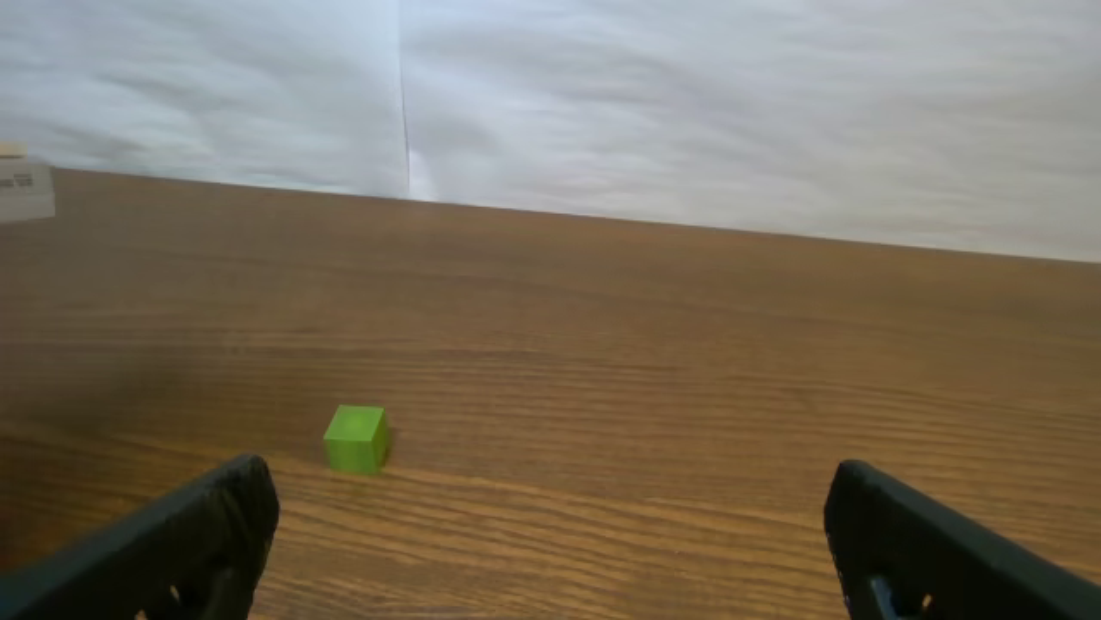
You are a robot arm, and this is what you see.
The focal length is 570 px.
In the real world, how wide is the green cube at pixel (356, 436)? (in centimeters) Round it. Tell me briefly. For the green cube at pixel (356, 436), the width is 3cm.
